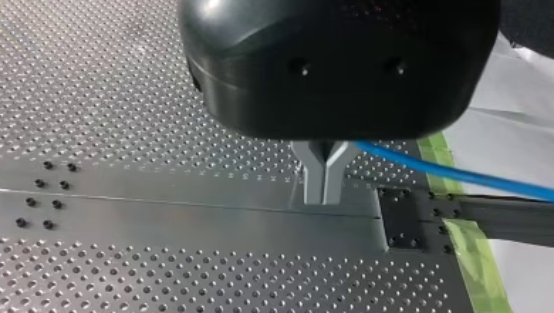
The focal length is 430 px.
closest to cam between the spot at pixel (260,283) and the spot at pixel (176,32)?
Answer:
the spot at pixel (260,283)
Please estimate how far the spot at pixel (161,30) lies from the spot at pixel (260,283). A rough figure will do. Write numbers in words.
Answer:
five hundred thirty-six millimetres
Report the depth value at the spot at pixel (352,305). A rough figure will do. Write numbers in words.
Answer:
four hundred ninety-five millimetres
